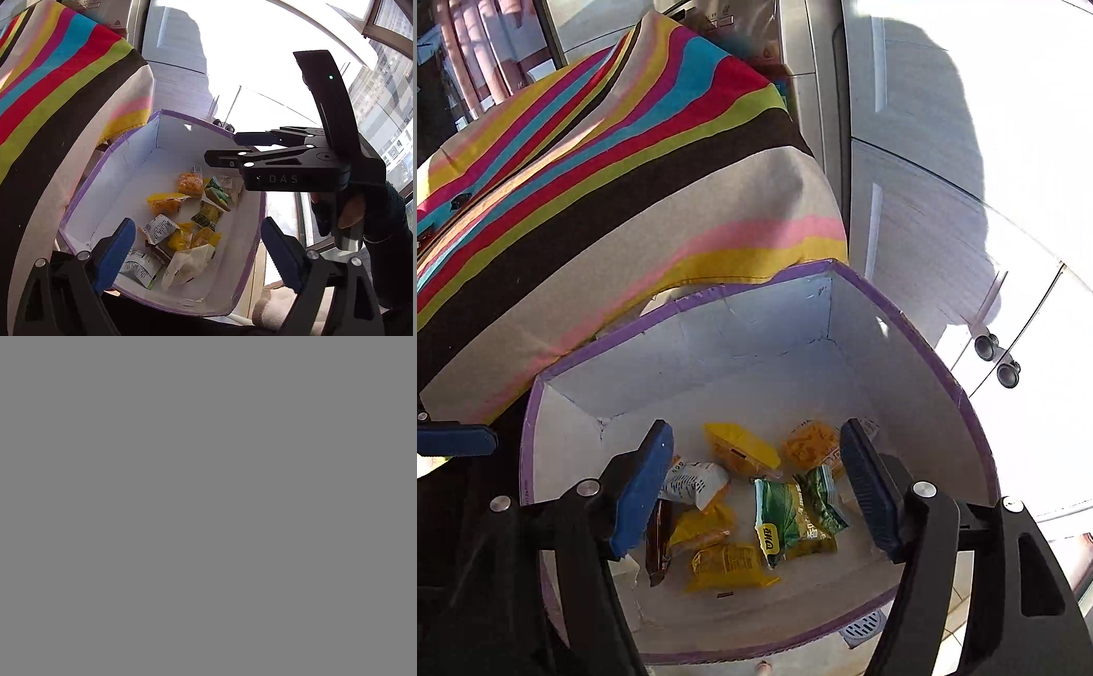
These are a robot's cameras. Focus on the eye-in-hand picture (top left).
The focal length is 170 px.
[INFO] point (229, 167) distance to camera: 158 mm
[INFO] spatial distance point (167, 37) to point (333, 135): 389 mm
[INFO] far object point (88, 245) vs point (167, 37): point (167, 37)
